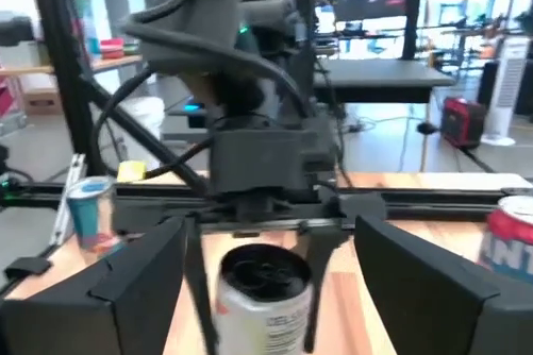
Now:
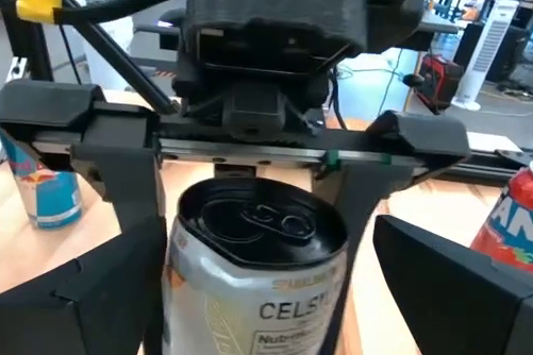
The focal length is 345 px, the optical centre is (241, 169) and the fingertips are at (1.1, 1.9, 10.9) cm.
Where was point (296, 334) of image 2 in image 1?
[287, 332]
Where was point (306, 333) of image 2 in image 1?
[293, 331]
